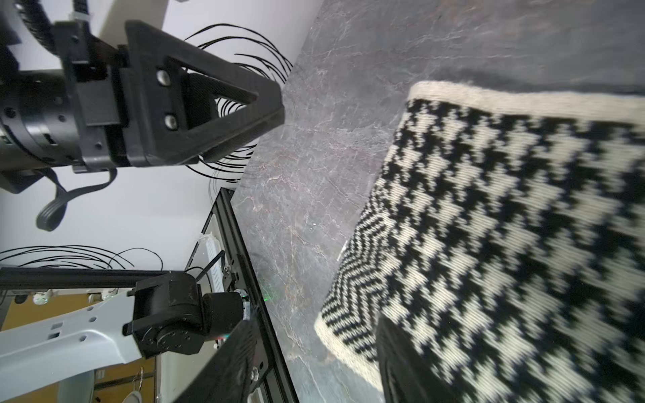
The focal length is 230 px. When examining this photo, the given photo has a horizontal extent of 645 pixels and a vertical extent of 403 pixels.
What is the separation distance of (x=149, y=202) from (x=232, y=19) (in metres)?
0.418

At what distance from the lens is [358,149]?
27.8cm

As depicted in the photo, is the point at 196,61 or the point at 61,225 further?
the point at 61,225

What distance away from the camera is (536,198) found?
0.457ft

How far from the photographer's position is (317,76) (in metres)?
0.375

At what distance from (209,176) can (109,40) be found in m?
0.483

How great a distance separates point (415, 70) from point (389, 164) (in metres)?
0.111

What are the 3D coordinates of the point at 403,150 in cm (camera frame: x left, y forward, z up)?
(-7.6, 19.7, 4.1)

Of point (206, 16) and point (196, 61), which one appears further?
point (206, 16)

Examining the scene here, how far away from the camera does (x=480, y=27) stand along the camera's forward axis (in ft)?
0.660

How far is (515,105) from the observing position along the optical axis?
15.4cm

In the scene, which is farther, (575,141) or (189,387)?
(575,141)

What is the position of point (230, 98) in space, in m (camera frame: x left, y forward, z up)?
(0.052, 0.137, 0.058)

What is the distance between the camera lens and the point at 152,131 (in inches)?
4.28

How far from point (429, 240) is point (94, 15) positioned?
0.235 m

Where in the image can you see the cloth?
[506,227]

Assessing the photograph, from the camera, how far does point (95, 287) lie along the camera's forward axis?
55.3 centimetres

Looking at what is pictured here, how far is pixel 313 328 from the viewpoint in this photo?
0.887ft
